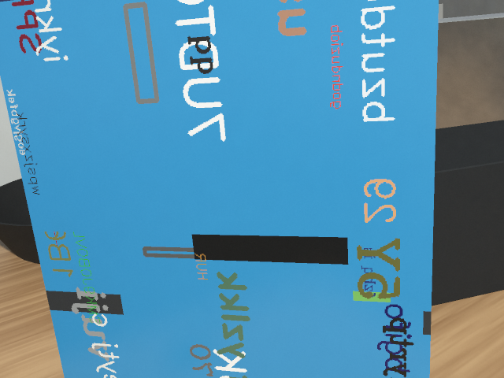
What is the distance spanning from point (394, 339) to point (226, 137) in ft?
0.313

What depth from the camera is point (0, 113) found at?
2.912ft

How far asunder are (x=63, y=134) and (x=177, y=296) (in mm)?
77

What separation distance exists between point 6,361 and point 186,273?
0.171m

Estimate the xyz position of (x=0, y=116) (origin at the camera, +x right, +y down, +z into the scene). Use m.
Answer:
(-0.442, -0.126, 0.889)

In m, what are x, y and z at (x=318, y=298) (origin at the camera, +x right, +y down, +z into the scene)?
(0.025, 0.041, 0.187)

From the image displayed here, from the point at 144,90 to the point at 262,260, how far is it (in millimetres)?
75

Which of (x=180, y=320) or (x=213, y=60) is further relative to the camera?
(x=180, y=320)

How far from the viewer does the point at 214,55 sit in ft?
0.559

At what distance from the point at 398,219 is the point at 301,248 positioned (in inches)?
1.40

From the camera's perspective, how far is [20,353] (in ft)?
1.003

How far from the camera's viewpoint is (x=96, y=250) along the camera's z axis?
20.5 cm

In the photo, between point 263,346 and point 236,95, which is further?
point 263,346

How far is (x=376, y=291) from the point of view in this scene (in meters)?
0.181

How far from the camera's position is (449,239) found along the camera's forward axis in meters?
0.311

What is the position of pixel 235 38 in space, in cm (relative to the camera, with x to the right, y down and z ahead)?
(-0.5, -4.9, 16.7)

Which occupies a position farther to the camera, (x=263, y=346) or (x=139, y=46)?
(x=263, y=346)

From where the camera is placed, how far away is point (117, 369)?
0.726 feet

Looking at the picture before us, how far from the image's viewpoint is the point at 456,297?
32.4 cm

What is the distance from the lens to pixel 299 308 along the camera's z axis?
19.1 cm

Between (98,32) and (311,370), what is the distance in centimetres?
14.9
